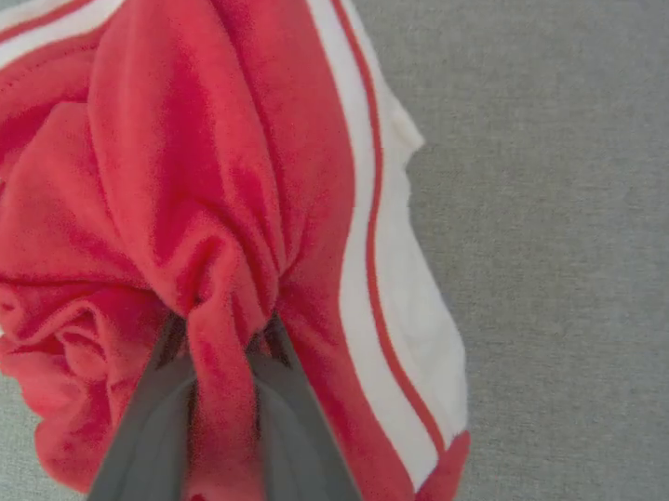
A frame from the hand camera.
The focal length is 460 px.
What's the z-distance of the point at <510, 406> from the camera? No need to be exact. Its depth is about 22 cm.
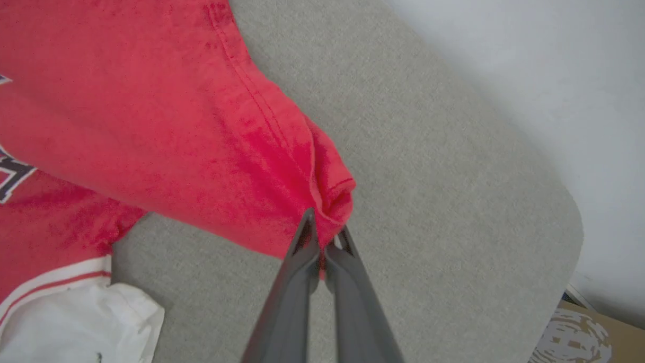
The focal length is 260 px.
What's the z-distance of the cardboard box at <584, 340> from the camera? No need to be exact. Its depth is about 51 cm.
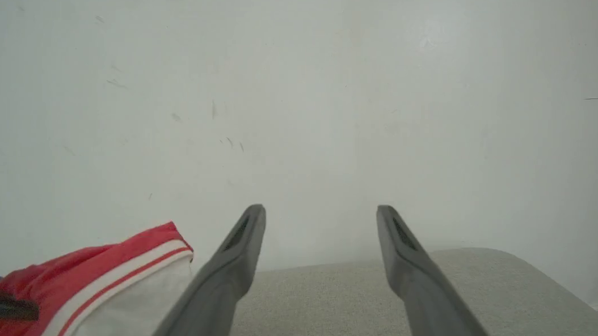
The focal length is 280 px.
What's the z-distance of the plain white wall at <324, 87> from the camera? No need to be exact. Its depth is about 46 cm.
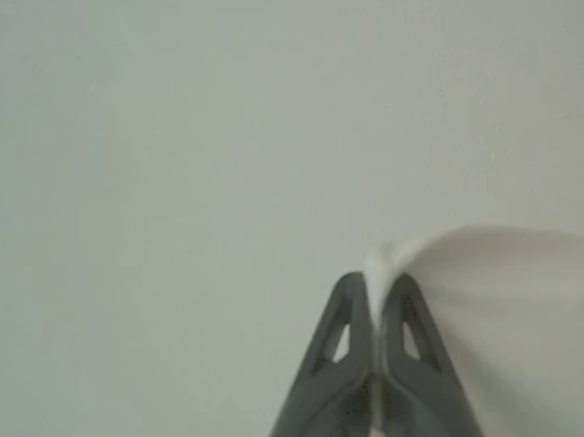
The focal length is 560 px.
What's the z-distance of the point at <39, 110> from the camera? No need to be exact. Its depth is about 35 cm.
